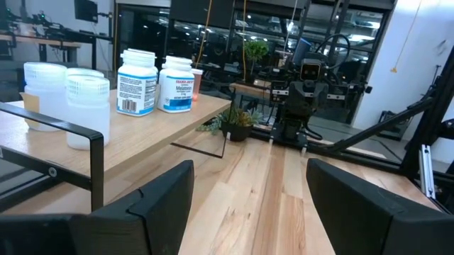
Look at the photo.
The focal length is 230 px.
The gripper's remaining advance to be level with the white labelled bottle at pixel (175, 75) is 24.9 cm.
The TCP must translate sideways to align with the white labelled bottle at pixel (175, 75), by 9.0 cm left.
